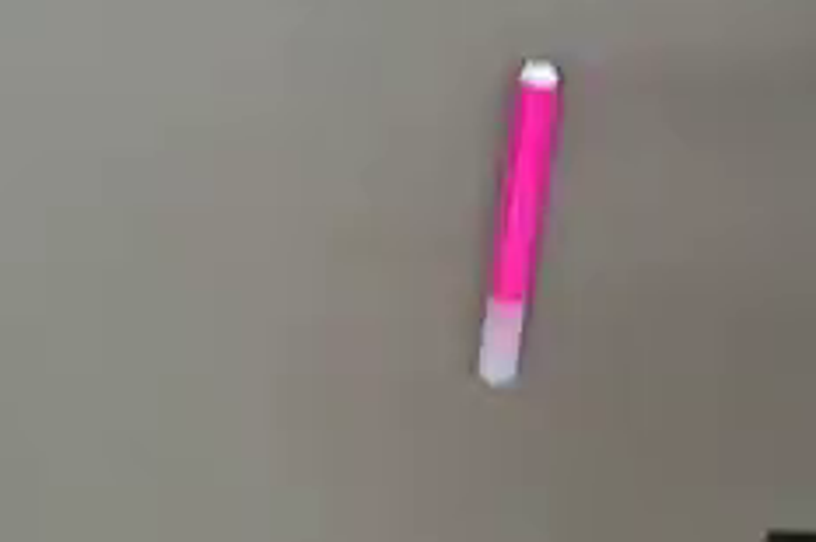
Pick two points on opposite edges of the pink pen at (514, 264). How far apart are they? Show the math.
Real size ~ 13.4 cm
Opposite edges: (497, 387), (544, 62)
Size in the image = sqrt((544 - 497)**2 + (387 - 62)**2) = 328 px
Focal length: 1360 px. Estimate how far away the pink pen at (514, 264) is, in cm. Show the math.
Distance from the camera = focal length * real size / size in the image = 1360 * 13.4 / 328 = 55.6 cm
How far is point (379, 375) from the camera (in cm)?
56.3
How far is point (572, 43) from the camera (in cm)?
52.9
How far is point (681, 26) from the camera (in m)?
0.527
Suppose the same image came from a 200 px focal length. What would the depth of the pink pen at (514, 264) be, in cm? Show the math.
Distance from the camera = focal length * real size / size in the image = 200 * 13.4 / 328 = 8.2 cm
